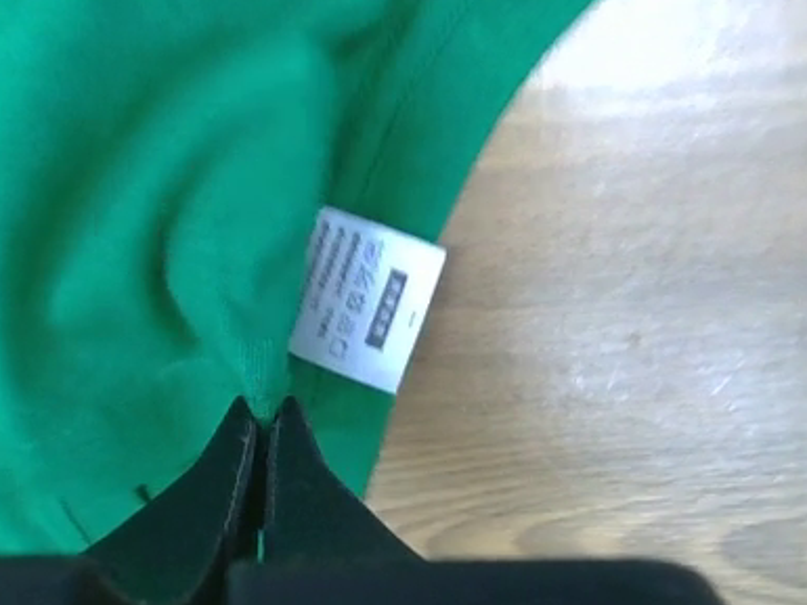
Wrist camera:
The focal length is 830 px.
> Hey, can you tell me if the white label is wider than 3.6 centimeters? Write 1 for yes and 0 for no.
0
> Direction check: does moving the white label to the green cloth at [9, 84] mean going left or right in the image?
Left.
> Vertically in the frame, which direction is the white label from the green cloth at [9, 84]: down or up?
Down.
